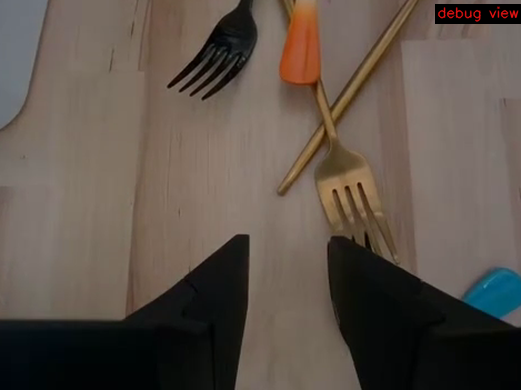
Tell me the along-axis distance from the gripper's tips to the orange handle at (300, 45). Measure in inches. approx. 3.7 in
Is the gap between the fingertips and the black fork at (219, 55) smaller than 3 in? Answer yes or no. no
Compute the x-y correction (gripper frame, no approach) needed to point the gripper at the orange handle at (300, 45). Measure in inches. 0.3 in right, 2.5 in up
